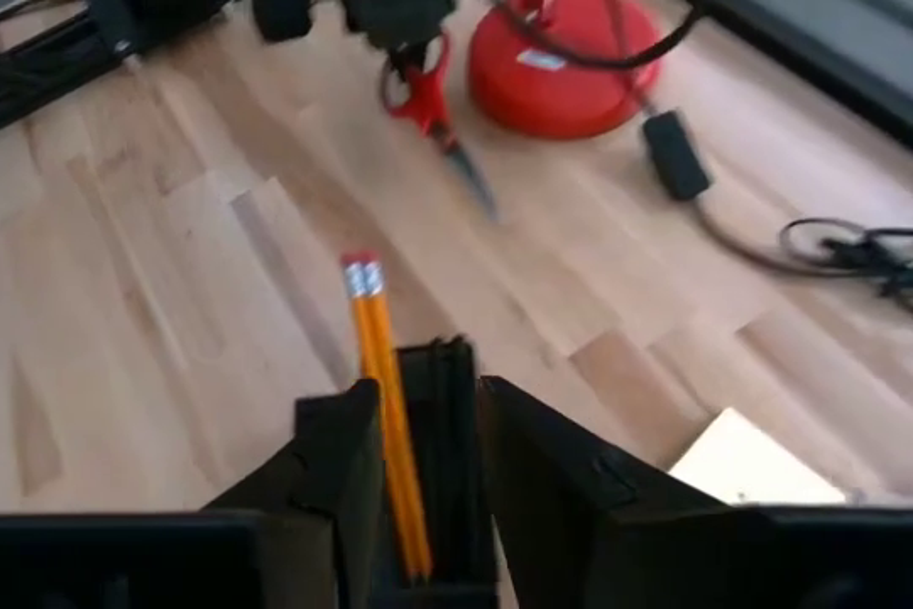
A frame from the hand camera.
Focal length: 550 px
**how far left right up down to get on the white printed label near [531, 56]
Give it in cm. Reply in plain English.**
Depth aside, aligning with the white printed label near [531, 56] needs a move of 10.3 cm to the right and 8.7 cm up.

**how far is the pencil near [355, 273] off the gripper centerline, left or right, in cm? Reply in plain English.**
The arm's lateral step to align the jaws with the pencil near [355, 273] is 2.3 cm to the left.

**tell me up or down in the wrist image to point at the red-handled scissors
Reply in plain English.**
To point straight at the red-handled scissors, the robot's hand shifts in its camera picture up.

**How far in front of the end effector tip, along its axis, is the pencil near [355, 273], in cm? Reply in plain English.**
The approach depth from the fingertips to the pencil near [355, 273] is about 13.4 cm.

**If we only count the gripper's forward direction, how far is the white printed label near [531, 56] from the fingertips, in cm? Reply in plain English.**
The gripper's remaining advance to be level with the white printed label near [531, 56] is 36.7 cm.

